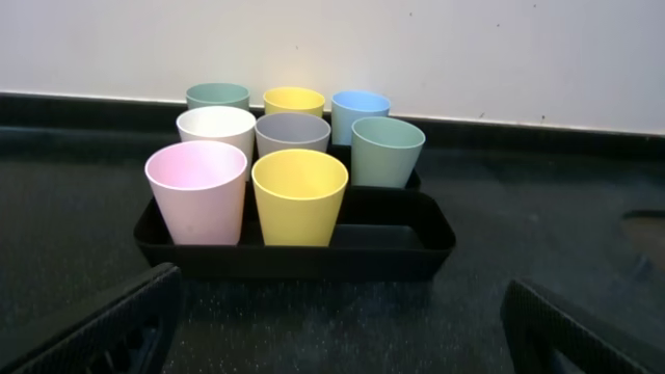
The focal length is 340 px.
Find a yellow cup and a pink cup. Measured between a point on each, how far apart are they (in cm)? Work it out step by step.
Yellow cup: at (298, 176), depth ≈ 29.5 cm
Pink cup: at (194, 169), depth ≈ 28.8 cm
Difference in the image plane ≈ 8.9 cm
Depth difference = 29.5 - 28.8 = 0.7 cm
Total distance = sqrt(difference in the image plane^2 + depth difference^2) = sqrt(8.9^2 + 0.7^2) = 8.9 cm
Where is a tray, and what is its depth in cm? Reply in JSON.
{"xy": [393, 235], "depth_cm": 34.4}
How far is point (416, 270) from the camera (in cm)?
28.5
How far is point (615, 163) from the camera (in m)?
0.557
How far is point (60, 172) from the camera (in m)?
0.388
